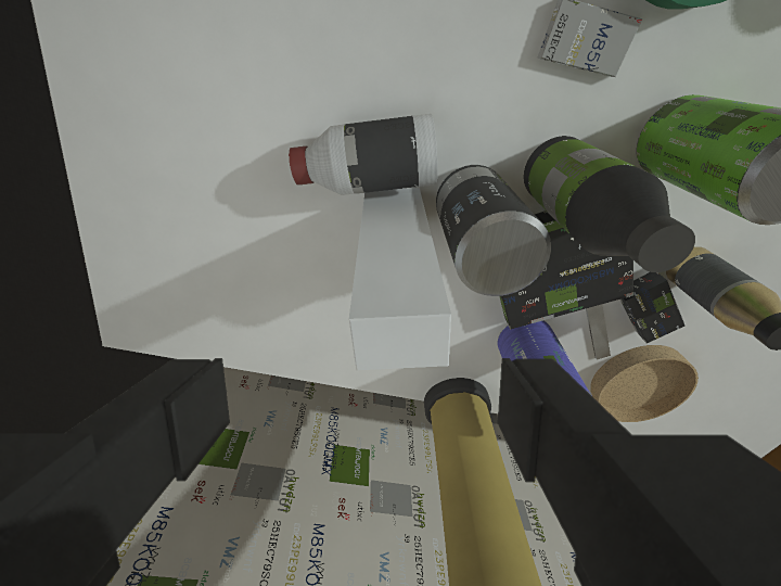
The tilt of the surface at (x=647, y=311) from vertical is 90 degrees.
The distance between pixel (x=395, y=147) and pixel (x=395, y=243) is 8cm.
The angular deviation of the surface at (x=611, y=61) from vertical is 90 degrees.
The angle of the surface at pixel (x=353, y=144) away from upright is 54 degrees.
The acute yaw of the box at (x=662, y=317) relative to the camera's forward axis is 36 degrees.
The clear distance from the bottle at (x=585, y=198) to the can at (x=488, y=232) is 2cm.
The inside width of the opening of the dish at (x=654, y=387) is 12cm.
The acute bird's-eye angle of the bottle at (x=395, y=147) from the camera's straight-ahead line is 85 degrees.
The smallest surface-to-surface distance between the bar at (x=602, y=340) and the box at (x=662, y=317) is 2cm.
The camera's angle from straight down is 34 degrees.
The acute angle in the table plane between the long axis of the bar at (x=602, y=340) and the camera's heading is 23 degrees.
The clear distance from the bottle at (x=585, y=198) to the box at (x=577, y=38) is 5cm.
